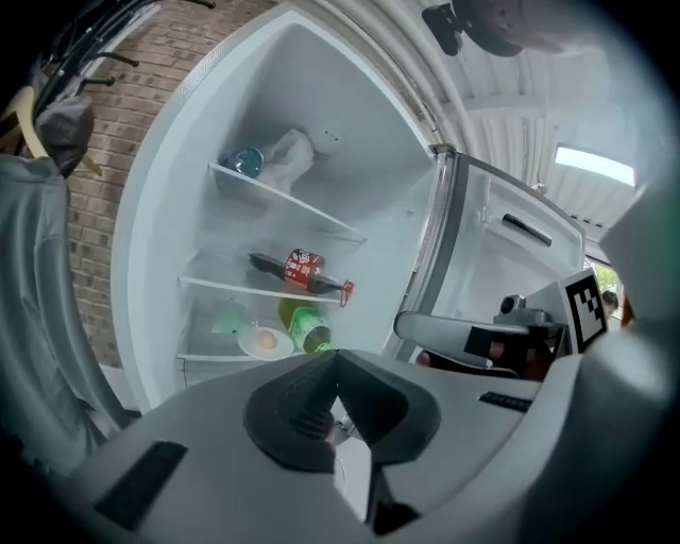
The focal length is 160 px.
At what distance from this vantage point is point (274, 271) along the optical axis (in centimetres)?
43.6

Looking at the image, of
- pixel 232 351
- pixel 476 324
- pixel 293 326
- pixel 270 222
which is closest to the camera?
pixel 476 324

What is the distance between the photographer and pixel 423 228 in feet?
1.115

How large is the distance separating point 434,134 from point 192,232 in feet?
1.954

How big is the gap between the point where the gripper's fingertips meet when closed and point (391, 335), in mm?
282

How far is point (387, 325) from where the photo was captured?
1.189 feet

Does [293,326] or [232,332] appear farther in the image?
[293,326]

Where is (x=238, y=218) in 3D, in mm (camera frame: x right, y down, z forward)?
(-332, -178, 471)

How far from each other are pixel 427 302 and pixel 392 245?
0.163 metres

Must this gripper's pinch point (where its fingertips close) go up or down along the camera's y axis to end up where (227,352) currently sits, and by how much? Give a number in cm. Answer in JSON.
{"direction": "down", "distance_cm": 13.9}

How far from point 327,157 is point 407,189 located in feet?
0.858

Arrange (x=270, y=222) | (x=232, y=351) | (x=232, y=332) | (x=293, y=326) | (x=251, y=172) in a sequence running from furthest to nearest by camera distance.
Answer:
(x=270, y=222), (x=293, y=326), (x=232, y=332), (x=232, y=351), (x=251, y=172)

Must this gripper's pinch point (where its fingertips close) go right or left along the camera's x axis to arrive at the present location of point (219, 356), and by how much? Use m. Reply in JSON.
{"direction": "left", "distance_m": 0.275}

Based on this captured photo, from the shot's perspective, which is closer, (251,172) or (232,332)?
(251,172)

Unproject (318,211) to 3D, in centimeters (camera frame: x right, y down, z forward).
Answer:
(-4.3, -13.1, 33.8)

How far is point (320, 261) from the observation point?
0.417 meters

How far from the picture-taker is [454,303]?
27.9 cm

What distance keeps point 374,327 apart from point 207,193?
1.650 feet

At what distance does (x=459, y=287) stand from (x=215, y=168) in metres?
0.502

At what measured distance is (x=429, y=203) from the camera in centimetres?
33.3

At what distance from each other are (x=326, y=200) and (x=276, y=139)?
327 millimetres

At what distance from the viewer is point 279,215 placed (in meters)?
0.556

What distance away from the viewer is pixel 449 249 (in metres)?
0.292

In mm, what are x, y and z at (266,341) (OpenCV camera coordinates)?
(-187, 183, 378)

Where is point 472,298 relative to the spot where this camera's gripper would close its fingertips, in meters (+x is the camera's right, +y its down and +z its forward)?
(0.273, 0.002, 0.166)

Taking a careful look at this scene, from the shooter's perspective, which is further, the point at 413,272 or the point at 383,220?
the point at 383,220

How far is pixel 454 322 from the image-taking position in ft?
0.309
